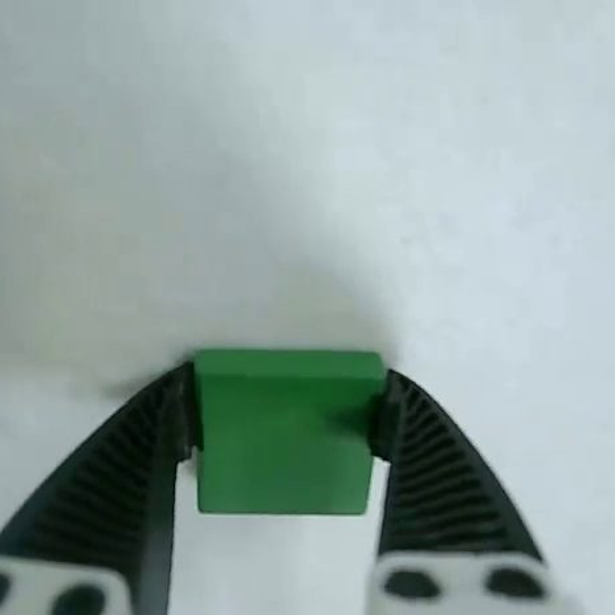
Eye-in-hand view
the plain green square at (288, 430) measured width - 3.7 cm
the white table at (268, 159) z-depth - 11.2 cm
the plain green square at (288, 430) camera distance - 13.1 cm
